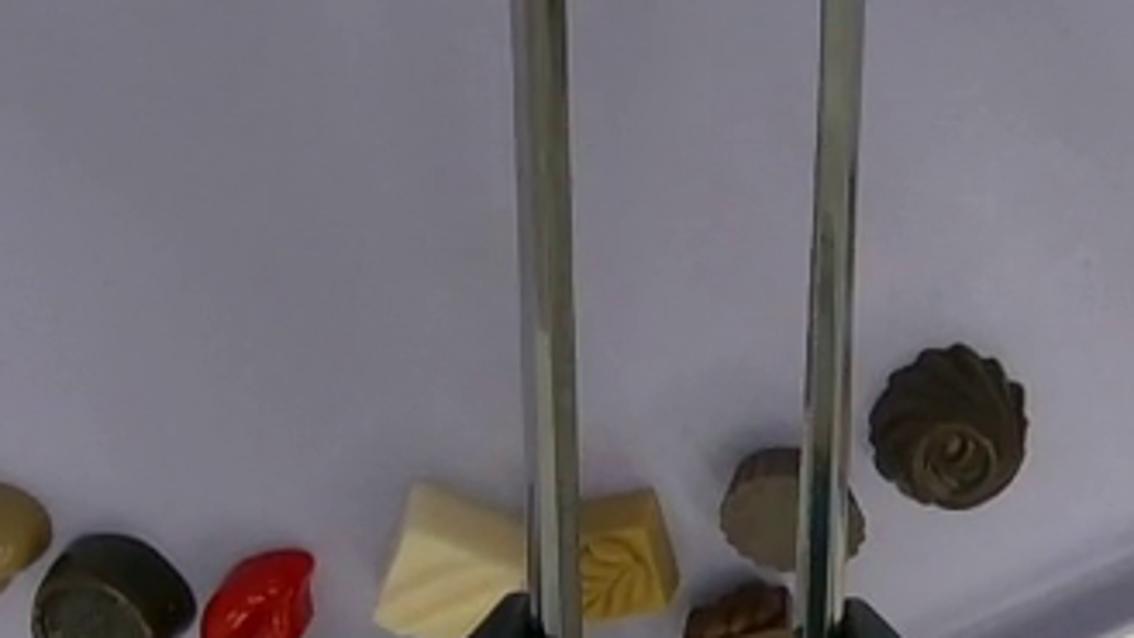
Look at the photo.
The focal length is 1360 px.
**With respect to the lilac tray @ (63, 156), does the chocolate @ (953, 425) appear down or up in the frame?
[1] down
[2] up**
1

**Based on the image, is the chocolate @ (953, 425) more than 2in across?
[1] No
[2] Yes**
1

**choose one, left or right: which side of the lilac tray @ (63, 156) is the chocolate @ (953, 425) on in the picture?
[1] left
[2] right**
2

